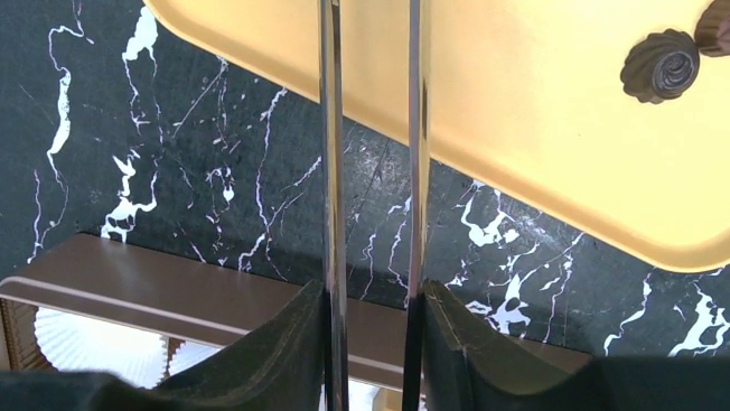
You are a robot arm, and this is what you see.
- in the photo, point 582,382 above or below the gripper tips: Below
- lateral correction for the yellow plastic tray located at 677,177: Right
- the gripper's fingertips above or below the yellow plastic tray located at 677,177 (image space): Below
